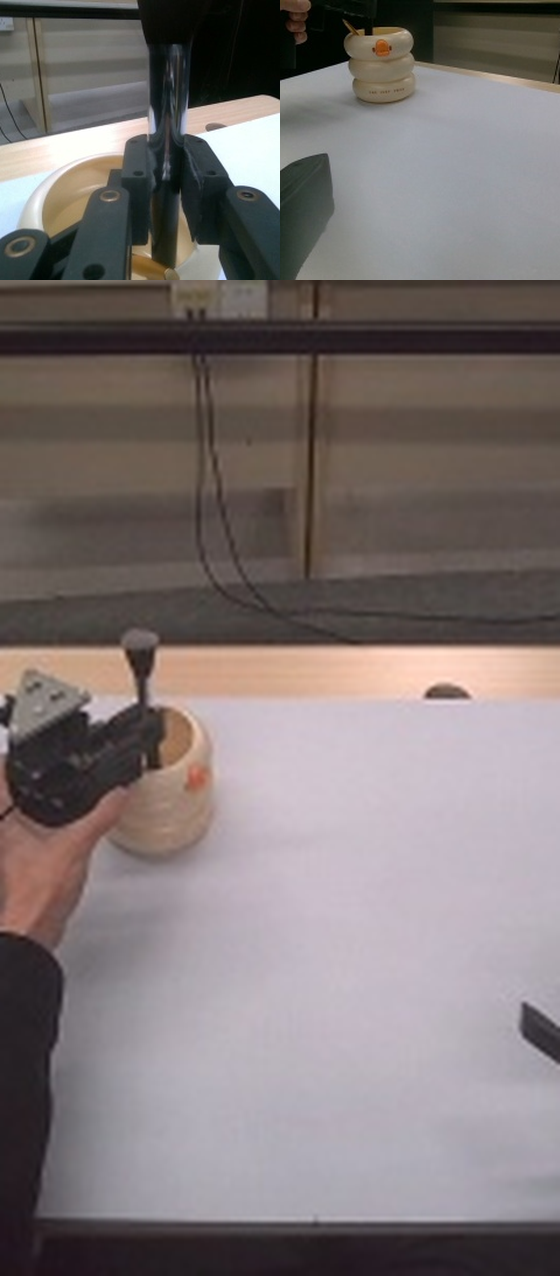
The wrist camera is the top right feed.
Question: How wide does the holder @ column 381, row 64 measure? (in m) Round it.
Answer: Around 0.10 m

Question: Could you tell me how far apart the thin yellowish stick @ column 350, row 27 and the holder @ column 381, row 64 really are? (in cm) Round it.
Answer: Around 6 cm

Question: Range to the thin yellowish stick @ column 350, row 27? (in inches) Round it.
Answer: Around 14 in

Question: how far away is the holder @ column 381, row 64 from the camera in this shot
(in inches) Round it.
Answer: Around 15 in

